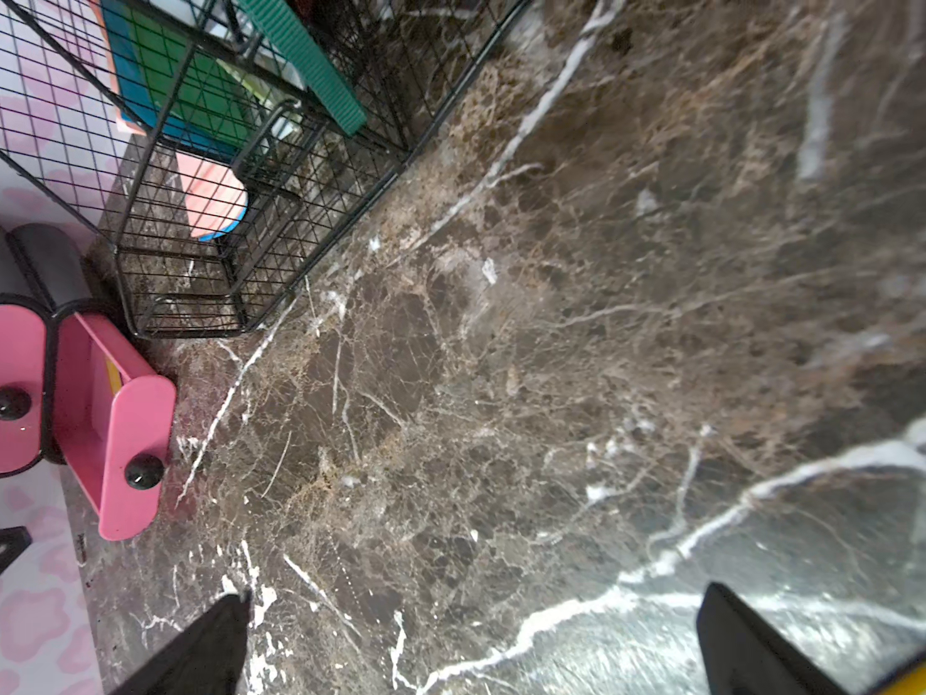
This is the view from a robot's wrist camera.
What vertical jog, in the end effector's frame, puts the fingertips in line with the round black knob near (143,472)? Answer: 159 mm down
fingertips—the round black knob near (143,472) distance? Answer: 412 mm
